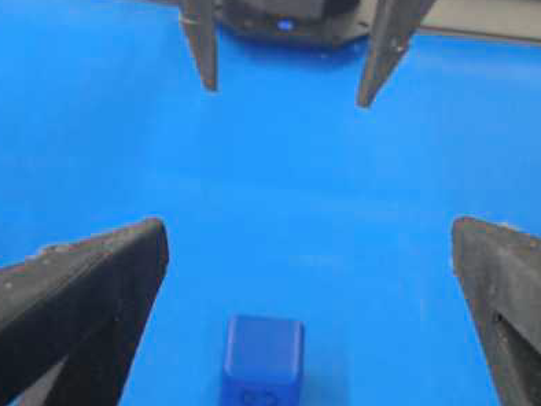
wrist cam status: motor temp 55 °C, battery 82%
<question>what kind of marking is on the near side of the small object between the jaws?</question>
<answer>faint dark curved marks</answer>
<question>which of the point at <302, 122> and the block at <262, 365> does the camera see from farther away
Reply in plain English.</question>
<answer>That would be the point at <302, 122>.</answer>
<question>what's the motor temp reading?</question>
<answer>55 °C</answer>
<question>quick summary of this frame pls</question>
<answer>A small blue block sits on a blue surface between two dark gripper jaws, with dark prongs from other equipment at the top.</answer>
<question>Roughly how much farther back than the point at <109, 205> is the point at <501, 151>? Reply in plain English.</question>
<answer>It's 92 millimetres deeper.</answer>
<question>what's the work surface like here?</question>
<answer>It's a smooth, flat, bright blue surface.</answer>
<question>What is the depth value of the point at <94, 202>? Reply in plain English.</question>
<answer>Approximately 580 millimetres.</answer>
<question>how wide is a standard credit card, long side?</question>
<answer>A standard credit card is about 85.6 mm along its long side.</answer>
